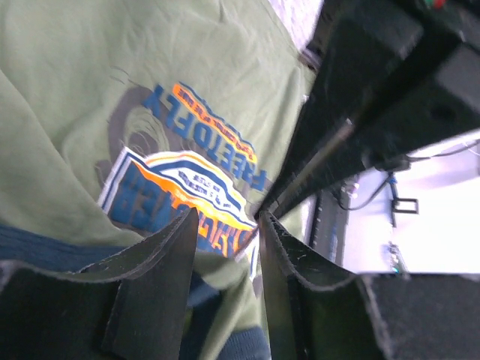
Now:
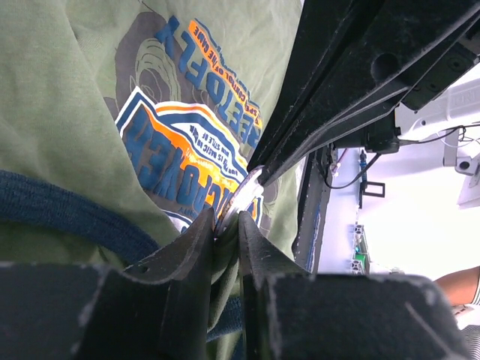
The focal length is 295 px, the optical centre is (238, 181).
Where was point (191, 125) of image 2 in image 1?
[179, 170]
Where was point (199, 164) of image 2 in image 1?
[191, 202]
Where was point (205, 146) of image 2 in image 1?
[196, 186]
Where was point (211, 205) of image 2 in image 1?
[204, 235]
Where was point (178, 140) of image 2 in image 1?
[167, 185]
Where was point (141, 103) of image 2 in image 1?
[131, 160]
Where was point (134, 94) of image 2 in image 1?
[124, 154]
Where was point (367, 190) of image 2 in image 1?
[398, 207]
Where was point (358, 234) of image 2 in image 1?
[393, 254]
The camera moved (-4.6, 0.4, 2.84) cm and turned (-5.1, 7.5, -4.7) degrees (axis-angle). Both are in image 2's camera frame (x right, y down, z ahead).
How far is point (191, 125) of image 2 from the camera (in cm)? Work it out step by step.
Same point in image 1: (179, 170)
Lens distortion: small
Without the rotation = (179, 170) rotated by (5.1, -7.5, 4.7) degrees = (139, 136)
Disparity in x = 139 − 191 = -52 px
Pixels from centre = 139 − 238 = -99 px
Depth = (focal length × move right − pixels from centre × move ahead) / disparity = (295 × (-4.6) − (-99) × 2.84) / (-52) = (-1357 − (-281.16)) / (-52) = -1075.84 / (-52) = 20.7 cm
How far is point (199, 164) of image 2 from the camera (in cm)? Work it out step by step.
Same point in image 1: (191, 202)
Lens distortion: small
Without the rotation = (191, 202) rotated by (5.1, -7.5, 4.7) degrees = (150, 170)
Disparity in x = 150 − 199 = -49 px
Pixels from centre = 150 − 238 = -88 px
Depth = (focal length × move right − pixels from centre × move ahead) / disparity = (295 × (-4.6) − (-88) × 2.84) / (-49) = (-1357 − (-249.92)) / (-49) = -1107.08 / (-49) = 22.6 cm
